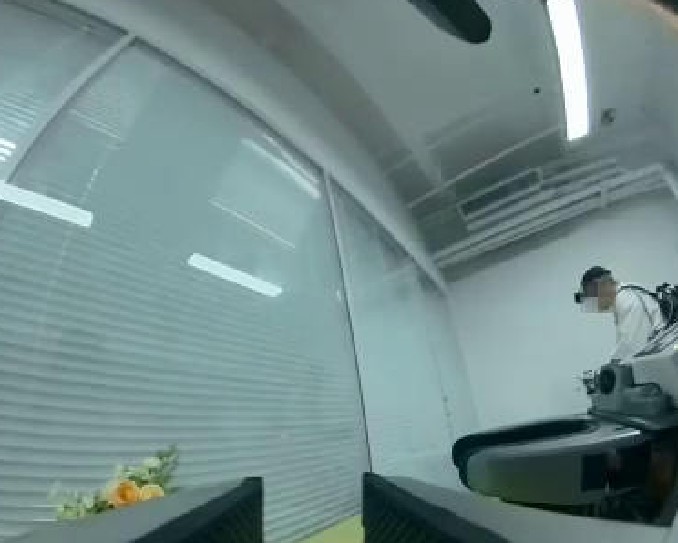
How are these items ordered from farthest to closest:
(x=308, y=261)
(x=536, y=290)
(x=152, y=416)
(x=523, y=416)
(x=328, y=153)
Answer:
1. (x=536, y=290)
2. (x=523, y=416)
3. (x=328, y=153)
4. (x=308, y=261)
5. (x=152, y=416)

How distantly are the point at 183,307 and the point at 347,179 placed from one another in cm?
143.5

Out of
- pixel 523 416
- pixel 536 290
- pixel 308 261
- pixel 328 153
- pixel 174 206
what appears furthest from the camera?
pixel 536 290

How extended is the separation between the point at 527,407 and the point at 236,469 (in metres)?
2.704

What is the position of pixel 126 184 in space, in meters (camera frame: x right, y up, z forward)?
(-0.470, 0.224, 0.531)

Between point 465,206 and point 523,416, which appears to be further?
point 465,206

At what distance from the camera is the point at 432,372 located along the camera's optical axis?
5.344 ft

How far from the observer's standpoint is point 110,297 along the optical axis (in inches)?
15.88

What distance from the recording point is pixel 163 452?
0.331 metres

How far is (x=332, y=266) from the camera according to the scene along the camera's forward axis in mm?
1125

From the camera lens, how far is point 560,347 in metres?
2.212

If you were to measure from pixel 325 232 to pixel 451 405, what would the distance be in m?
1.485

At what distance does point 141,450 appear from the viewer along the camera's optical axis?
318 millimetres

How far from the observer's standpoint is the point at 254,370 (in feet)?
1.959

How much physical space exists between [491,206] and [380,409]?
253.1cm

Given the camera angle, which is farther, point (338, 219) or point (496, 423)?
point (496, 423)

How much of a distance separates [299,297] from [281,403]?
345mm

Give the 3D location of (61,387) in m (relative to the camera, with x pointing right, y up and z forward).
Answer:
(-0.423, -0.151, 0.269)

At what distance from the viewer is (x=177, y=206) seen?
62.8cm

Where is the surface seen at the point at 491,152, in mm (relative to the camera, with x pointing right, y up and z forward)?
(1526, 1251, 2665)

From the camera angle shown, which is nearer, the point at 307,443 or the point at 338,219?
the point at 307,443

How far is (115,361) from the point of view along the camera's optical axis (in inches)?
14.20

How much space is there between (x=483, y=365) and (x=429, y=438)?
163.0cm
